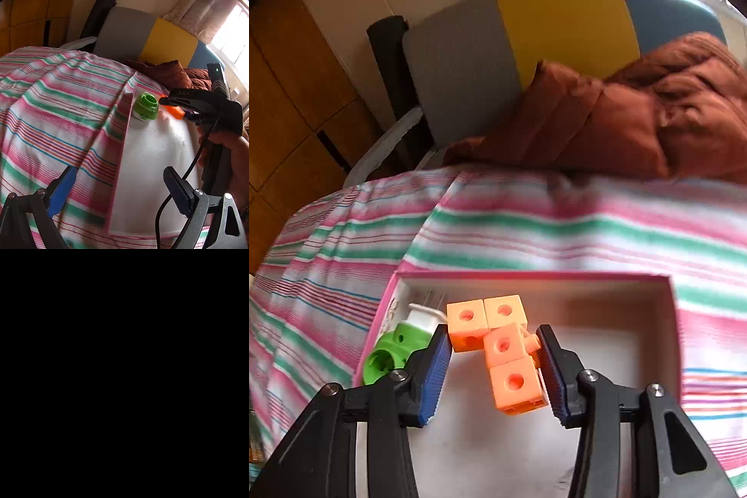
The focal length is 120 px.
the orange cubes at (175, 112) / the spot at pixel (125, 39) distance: 0.808 m
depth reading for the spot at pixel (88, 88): 0.260 m
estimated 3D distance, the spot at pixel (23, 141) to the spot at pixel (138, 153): 0.190 m
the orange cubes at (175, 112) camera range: 0.257 m
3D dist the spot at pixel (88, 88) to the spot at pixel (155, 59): 0.769 m
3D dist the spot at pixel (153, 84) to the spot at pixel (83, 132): 0.296 m
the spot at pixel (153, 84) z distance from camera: 0.378 m
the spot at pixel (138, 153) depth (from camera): 0.187 m
